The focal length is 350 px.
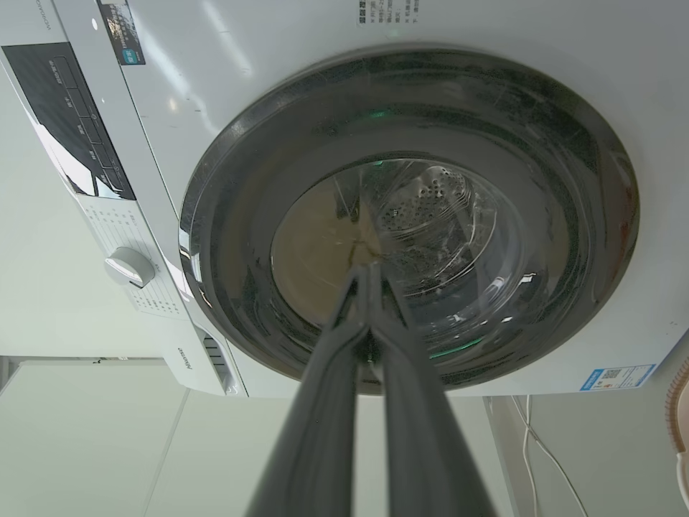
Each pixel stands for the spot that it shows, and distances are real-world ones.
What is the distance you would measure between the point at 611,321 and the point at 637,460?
0.394 meters

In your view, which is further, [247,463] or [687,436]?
[247,463]

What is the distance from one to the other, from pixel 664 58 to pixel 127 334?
168.7 cm

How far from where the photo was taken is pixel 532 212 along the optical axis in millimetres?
360

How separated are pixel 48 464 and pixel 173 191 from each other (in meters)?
1.496

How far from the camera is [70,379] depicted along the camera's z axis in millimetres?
1570

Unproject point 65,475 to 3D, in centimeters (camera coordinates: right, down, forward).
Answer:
(-98.6, 76.8, 126.4)

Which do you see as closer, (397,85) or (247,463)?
(397,85)

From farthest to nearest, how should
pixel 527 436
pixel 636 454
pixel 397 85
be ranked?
pixel 527 436
pixel 636 454
pixel 397 85

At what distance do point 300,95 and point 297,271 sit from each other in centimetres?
23.2

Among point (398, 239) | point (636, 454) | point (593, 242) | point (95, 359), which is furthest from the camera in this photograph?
point (95, 359)

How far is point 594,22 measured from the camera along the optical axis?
0.281m

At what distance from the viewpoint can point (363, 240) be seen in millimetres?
458

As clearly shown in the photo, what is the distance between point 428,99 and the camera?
0.285m

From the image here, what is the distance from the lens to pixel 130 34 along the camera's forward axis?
1.028 ft

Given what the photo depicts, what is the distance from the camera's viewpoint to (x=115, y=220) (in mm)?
455

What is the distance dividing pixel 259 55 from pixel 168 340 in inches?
17.65

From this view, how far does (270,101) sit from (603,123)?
0.294 metres

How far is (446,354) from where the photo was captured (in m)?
0.538

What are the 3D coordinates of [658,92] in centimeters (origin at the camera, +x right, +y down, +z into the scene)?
(30.4, -16.1, 31.5)

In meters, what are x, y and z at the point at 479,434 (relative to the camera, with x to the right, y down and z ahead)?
(0.584, 0.760, 1.502)

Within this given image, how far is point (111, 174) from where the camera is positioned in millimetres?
413

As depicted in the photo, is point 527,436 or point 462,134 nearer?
point 462,134
